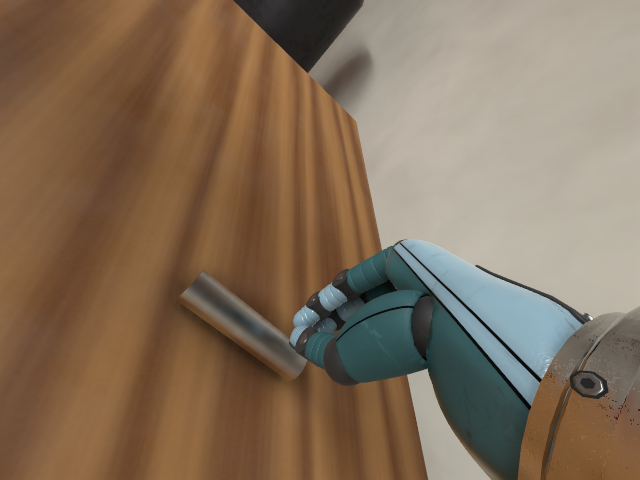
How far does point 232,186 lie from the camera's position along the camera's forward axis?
21.4cm

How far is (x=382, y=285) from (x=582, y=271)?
2.274ft

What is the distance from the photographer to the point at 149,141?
0.18 metres

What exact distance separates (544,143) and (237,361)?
938 mm

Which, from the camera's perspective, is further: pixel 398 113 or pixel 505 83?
pixel 398 113

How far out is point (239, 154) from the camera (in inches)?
9.33

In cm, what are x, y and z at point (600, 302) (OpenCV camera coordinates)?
(58.4, 13.0, 52.4)

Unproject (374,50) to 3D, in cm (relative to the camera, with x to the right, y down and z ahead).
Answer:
(34.4, -119.7, 158.8)

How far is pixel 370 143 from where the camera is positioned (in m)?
1.28

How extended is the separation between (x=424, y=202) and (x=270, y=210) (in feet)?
2.69

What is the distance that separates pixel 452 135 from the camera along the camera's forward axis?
0.94 m

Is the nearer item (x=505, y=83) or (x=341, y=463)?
(x=341, y=463)

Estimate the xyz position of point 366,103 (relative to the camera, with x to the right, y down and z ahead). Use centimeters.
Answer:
(26.7, -78.3, 144.2)

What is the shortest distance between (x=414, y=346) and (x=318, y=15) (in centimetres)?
154.0

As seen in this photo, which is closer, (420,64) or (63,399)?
(63,399)

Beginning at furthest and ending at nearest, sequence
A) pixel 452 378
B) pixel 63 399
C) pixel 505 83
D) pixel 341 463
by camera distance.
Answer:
pixel 505 83 > pixel 341 463 > pixel 63 399 > pixel 452 378

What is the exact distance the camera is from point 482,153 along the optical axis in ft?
2.71

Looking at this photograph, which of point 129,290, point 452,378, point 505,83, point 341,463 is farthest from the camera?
point 505,83

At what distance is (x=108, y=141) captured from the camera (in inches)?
6.23

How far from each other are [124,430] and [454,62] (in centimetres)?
141.7

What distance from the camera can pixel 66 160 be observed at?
0.14 metres

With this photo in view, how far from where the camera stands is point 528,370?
4.8cm

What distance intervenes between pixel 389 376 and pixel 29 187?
0.18 meters
